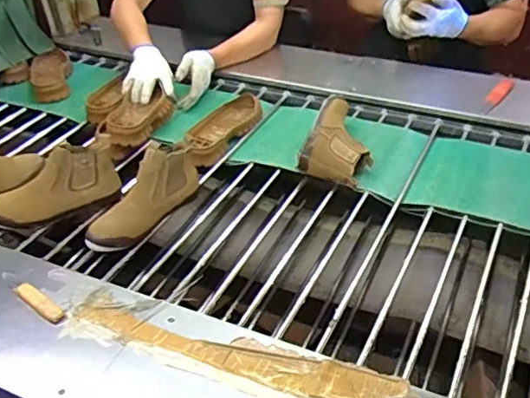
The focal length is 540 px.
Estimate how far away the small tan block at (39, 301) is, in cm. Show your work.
Edge pixels: (18, 285), (61, 322)
Actual span ~ 9.2 cm
Span in pixels = sqrt((61 - 18)**2 + (322 - 285)**2) = 57 px
Depth = focal length * actual span / span in pixels = 540 * 9.2 / 57 = 87.2 cm
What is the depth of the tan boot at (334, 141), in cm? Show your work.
Edge pixels: (345, 100), (308, 176)
Actual span ~ 18.8 cm
Span in pixels = sqrt((345 - 308)**2 + (176 - 100)**2) = 85 px
Depth = focal length * actual span / span in pixels = 540 * 18.8 / 85 = 119.4 cm
